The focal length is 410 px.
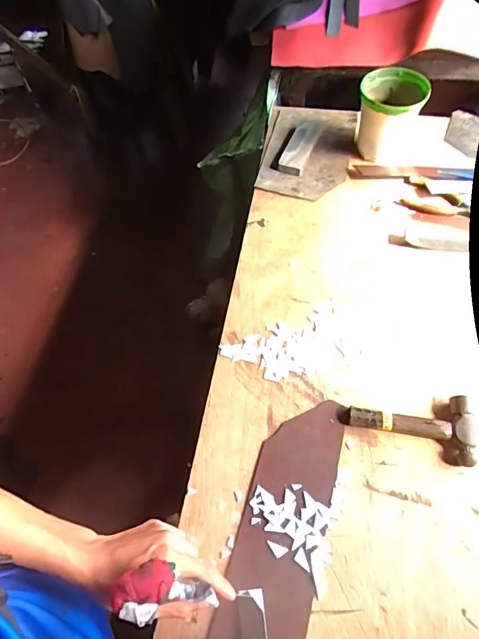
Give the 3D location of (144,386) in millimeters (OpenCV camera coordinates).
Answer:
(-338, 238, 1440)

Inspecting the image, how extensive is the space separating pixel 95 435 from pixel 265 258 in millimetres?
1013

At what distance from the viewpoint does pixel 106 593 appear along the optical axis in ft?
1.20

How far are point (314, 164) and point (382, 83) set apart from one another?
0.18 metres

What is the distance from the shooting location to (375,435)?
0.54 metres

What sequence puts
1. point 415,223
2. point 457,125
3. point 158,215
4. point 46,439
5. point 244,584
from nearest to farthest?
point 244,584
point 415,223
point 457,125
point 46,439
point 158,215

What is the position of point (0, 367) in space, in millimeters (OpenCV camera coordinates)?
(-855, 173, 1452)

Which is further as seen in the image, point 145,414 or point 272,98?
point 145,414

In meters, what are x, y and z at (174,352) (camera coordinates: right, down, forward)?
(-0.231, 0.118, 1.440)

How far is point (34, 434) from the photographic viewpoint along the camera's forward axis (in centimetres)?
136.5

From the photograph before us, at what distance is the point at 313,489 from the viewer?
0.51 metres

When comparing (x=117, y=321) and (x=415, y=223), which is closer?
(x=415, y=223)

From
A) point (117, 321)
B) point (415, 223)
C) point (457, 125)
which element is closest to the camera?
point (415, 223)

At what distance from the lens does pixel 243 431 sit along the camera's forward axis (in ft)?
1.82

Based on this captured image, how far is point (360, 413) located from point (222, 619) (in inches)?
11.29

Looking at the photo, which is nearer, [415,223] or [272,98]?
[415,223]

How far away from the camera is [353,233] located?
27.87 inches

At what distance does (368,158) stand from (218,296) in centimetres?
65.1

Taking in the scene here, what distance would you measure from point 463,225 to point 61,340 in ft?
4.35

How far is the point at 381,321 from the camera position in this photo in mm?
629

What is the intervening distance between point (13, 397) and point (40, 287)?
48.0cm

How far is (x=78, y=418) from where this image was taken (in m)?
1.41

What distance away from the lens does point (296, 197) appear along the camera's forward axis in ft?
2.52
